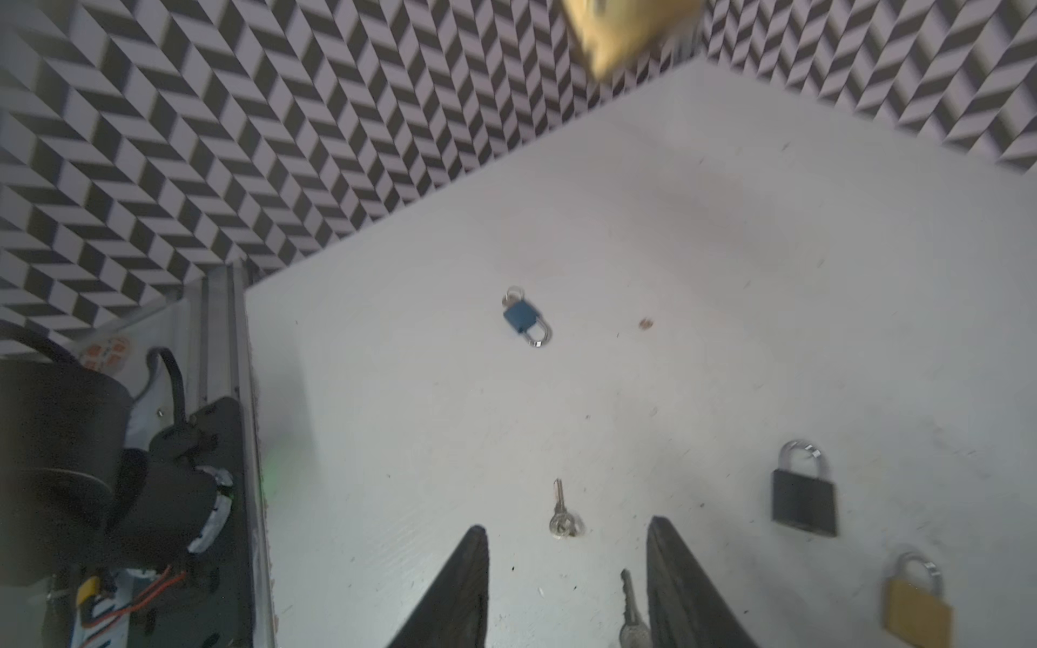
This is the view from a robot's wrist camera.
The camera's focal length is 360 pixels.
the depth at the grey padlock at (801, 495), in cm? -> Maybe 21.5 centimetres.
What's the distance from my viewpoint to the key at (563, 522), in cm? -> It's about 23.7 centimetres away.
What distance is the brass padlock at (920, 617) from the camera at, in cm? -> The depth is 17.9 centimetres.
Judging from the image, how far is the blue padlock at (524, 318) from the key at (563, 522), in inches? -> They're about 6.3 inches apart.
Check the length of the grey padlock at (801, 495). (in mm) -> I'd put the grey padlock at (801, 495) at 56 millimetres.
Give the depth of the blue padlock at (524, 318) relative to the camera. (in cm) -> The blue padlock at (524, 318) sits about 32.1 centimetres away.
